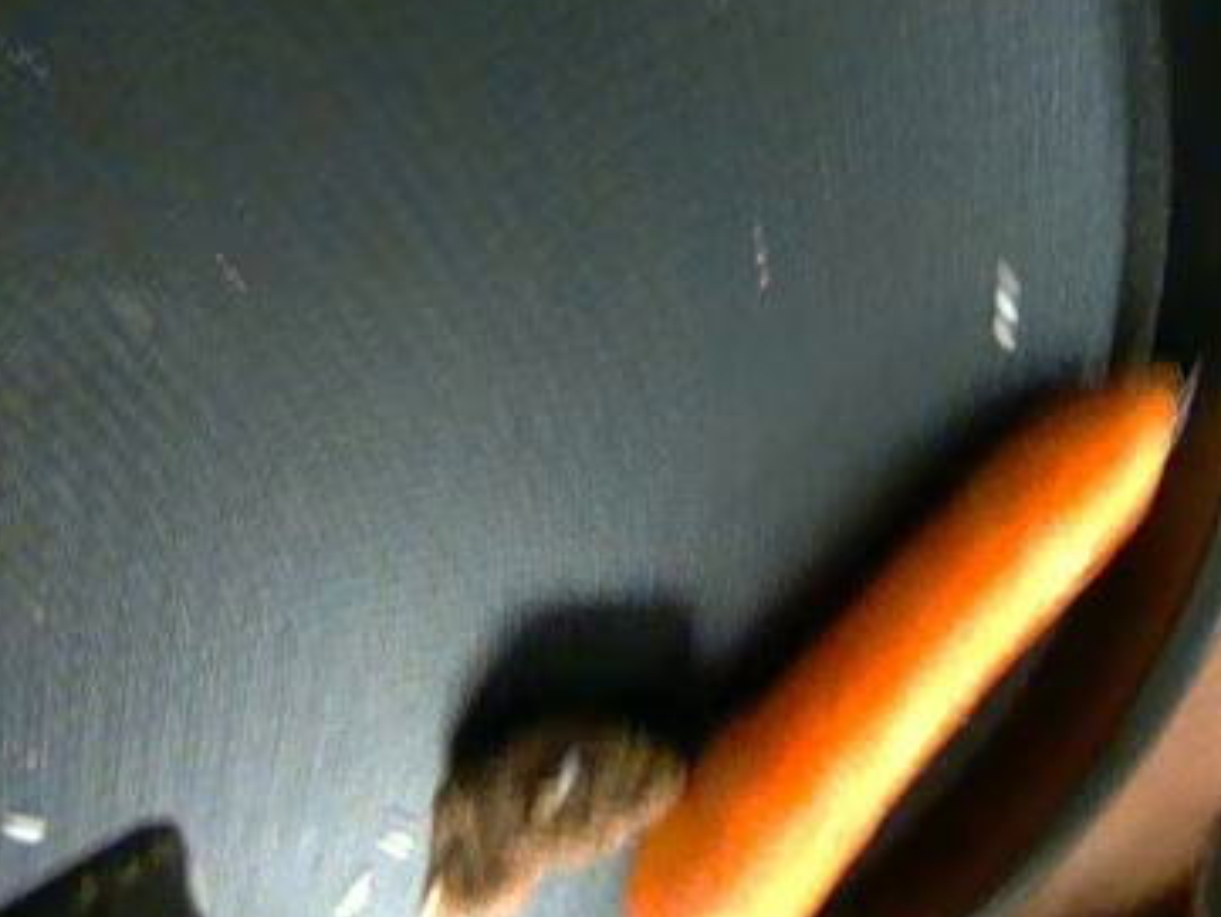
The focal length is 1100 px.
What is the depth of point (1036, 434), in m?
0.177
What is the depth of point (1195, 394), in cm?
17.1
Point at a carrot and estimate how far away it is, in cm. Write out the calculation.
Pixel: (806, 773)
Edge pixels: (839, 620), (959, 719)
Size in the image = √((959 − 839)² + (719 − 620)²) = 156 px
Actual size ≈ 2.6 cm
Distance = focal length × actual size ÷ size in the image = 1100 × 2.6 ÷ 156 = 18.3 cm
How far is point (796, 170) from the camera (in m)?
0.158
